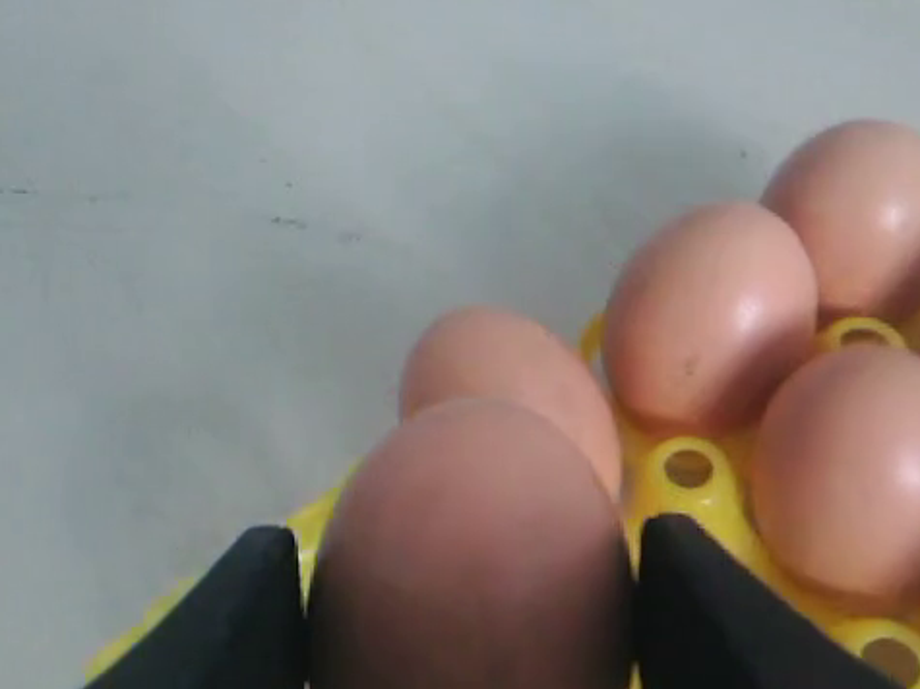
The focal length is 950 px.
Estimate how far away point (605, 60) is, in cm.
34.4
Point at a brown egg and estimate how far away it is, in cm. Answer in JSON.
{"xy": [471, 585], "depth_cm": 10.0}
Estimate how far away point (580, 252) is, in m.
0.293
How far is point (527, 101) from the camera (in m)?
0.339
